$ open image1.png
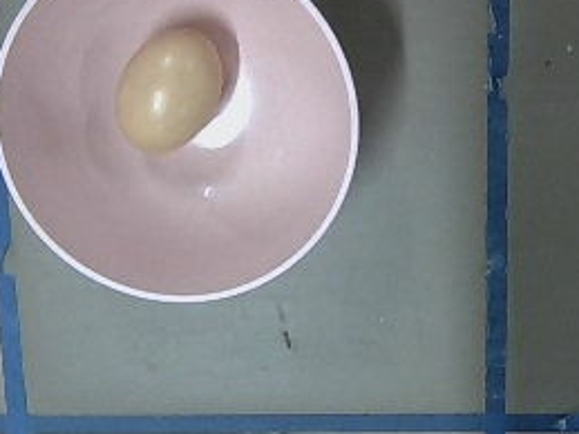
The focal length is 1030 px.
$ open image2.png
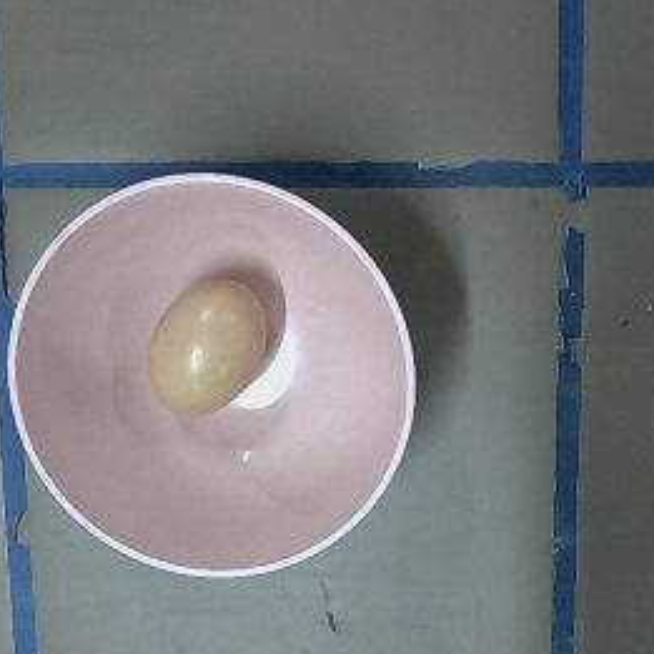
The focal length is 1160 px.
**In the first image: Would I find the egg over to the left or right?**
Left

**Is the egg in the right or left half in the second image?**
Left

